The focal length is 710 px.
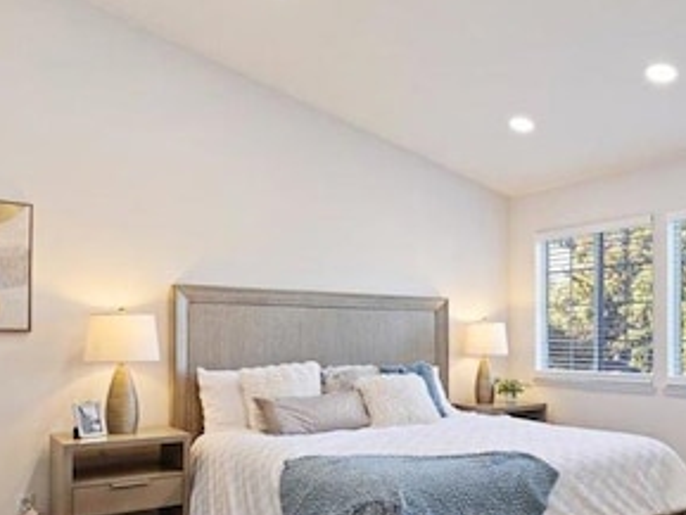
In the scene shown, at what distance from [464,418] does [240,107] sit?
2.36 m

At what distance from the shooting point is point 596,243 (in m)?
4.98

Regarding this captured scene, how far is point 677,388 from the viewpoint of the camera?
4.17m

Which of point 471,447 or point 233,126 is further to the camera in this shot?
point 233,126

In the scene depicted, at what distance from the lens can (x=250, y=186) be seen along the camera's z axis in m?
4.76

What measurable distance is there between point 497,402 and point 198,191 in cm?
252

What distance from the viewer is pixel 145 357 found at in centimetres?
398

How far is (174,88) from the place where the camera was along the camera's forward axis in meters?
4.59

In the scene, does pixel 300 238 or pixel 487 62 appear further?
pixel 300 238

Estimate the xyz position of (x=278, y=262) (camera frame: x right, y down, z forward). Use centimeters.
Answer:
(-37, 4, 478)

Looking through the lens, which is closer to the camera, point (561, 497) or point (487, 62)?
point (561, 497)

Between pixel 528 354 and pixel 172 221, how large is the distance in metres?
2.75

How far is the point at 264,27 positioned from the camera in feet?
13.6

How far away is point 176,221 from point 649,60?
9.10 ft

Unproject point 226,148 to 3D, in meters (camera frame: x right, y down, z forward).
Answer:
(-0.65, -0.64, 4.71)

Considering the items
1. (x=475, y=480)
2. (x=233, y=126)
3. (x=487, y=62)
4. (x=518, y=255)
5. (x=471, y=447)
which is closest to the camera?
(x=475, y=480)

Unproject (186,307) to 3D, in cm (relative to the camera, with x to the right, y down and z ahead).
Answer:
(-86, 31, 445)

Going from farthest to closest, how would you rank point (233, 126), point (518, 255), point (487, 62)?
point (518, 255), point (233, 126), point (487, 62)

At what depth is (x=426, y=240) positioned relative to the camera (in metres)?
5.37

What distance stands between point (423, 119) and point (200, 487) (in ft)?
8.60

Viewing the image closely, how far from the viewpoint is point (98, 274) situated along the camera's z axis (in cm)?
428

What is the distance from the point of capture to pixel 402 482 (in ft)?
8.63

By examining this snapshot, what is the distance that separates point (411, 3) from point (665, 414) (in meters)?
2.88
